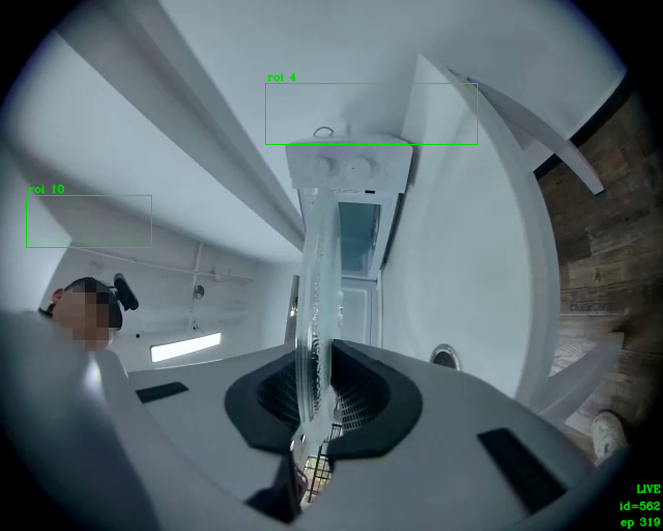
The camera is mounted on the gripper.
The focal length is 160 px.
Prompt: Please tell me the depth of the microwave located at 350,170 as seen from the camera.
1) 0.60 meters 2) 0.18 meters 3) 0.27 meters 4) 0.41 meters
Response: 3) 0.27 meters

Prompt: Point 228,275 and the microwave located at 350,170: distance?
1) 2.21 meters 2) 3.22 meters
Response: 2) 3.22 meters

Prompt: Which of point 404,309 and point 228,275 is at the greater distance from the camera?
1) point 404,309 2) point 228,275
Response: 2) point 228,275

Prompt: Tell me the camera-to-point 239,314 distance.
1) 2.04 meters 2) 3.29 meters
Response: 2) 3.29 meters

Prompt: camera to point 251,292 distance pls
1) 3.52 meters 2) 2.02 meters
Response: 1) 3.52 meters

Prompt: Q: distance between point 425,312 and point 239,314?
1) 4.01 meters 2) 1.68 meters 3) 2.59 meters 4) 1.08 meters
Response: 1) 4.01 meters

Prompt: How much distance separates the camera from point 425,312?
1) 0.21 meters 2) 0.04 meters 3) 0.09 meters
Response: 1) 0.21 meters

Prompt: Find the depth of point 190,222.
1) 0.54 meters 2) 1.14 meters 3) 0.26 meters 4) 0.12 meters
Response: 2) 1.14 meters

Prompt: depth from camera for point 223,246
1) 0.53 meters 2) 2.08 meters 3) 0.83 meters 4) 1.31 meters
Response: 2) 2.08 meters

